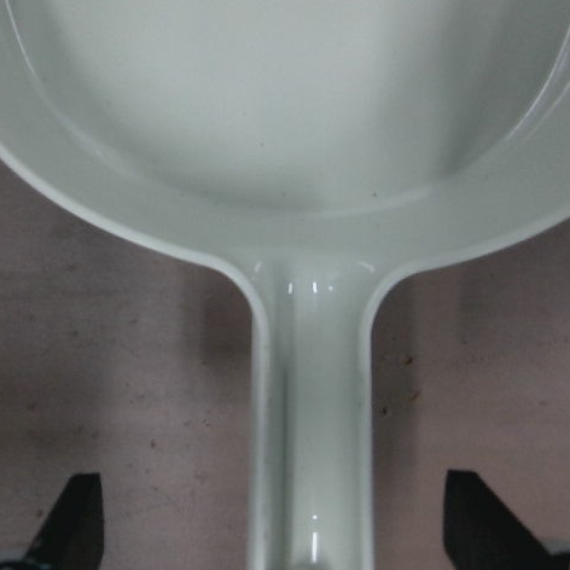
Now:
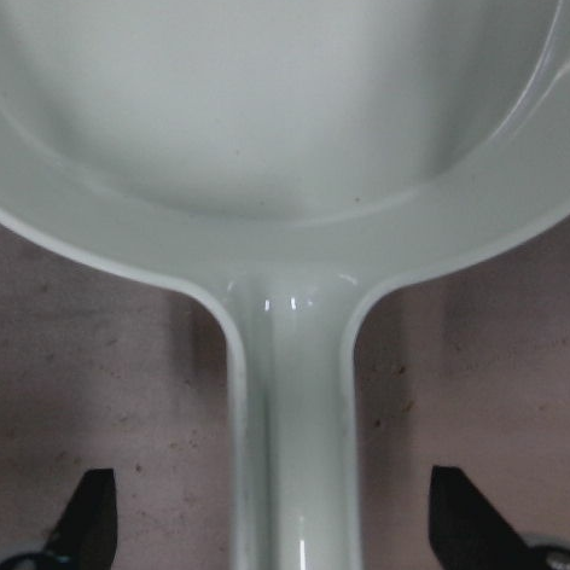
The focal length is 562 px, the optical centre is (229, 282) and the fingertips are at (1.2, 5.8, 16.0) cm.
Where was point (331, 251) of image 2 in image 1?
[350, 240]
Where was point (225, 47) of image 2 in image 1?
[253, 45]
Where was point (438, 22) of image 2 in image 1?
[457, 31]
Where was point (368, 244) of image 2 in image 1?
[386, 234]
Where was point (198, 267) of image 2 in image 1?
[226, 248]
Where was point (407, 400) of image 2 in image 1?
[414, 389]
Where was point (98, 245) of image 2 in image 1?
[134, 223]
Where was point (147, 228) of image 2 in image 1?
[175, 212]
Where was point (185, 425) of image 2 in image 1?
[199, 405]
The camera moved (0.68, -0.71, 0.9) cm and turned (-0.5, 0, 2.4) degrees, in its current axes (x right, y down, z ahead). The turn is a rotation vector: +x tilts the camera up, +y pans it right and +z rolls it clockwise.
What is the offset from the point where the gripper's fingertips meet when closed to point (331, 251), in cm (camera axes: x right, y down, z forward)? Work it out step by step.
Match in image 1: (350, 240)
Lens distortion: small
With the camera's turn undone = (350, 240) rotated by (0.5, 0, -2.4) degrees = (348, 230)
Shift in y = 230 - 251 = -21 px
Pixels from centre = 230 - 282 = -52 px
Depth = (focal length × move down - pixels from centre × move ahead) / shift = (562 × (-0.71) - (-52) × 0.9) / (-21) = (-399.02 - (-46.8)) / (-21) = -352.22 / (-21) = 16.8 cm
Right of the camera = (x - centre x) × depth / focal length = (331 - 229) × 16.8 / 562 = 3.0 cm
Down from the camera = (y - centre y) × depth / focal length = (251 - 282) × 16.8 / 562 = -0.9 cm
From the fingertips = (right, down, depth) - fingertips = (3.0, -0.9, 16.8) - (1.2, 5.8, 16.0) = (1.8, -6.7, 0.8) cm
If I closed now, would that point be between the fingertips? no
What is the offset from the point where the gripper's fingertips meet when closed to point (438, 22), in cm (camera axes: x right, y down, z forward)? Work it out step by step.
Match in image 1: (457, 31)
Lens distortion: small
With the camera's turn undone = (457, 31) rotated by (0.5, 0, -2.4) degrees = (447, 16)
Shift in x = 447 - 438 = 9 px, too small to triangulate
Depth ≈ 18.6 cm
Right of the camera = (x - centre x) × depth / focal length = (438 - 229) × 18.6 / 562 = 6.9 cm
Down from the camera = (y - centre y) × depth / focal length = (22 - 282) × 18.6 / 562 = -8.6 cm
From the fingertips = (right, down, depth) - fingertips = (6.9, -8.6, 18.6) - (1.2, 5.8, 16.0) = (5.7, -14.4, 2.6) cm
If I closed now, would that point be between the fingertips? no
